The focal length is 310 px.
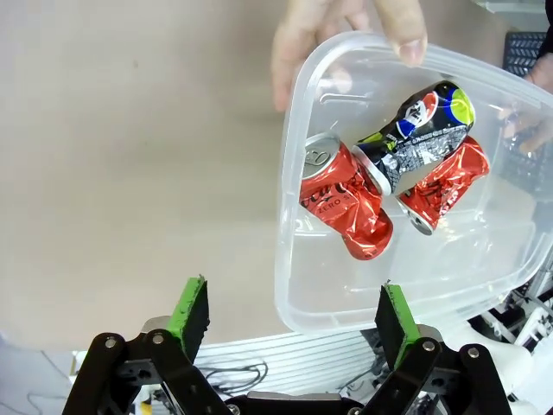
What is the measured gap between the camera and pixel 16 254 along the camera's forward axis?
333 millimetres

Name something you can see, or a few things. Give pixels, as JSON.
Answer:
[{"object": "dark blue can", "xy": [415, 133]}]

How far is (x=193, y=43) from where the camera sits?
1.002 feet

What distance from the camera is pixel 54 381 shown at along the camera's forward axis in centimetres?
152.1

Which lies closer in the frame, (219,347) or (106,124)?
(106,124)

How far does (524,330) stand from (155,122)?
6.151 ft

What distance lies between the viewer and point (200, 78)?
324 millimetres

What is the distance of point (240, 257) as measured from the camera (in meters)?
0.433

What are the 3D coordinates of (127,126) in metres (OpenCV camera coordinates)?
(-0.171, -0.098, 0.322)

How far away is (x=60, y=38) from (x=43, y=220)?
0.229 meters

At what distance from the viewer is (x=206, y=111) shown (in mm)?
342

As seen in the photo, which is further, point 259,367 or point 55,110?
point 259,367

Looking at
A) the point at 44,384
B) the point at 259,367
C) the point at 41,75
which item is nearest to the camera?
the point at 41,75

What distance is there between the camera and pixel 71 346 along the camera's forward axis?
0.416 metres

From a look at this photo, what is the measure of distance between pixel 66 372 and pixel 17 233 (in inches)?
73.58

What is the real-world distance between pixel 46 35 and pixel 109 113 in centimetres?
13.2

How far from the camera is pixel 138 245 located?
1.260ft

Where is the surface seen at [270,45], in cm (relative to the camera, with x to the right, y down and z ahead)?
(-0.8, -19.3, 32.8)
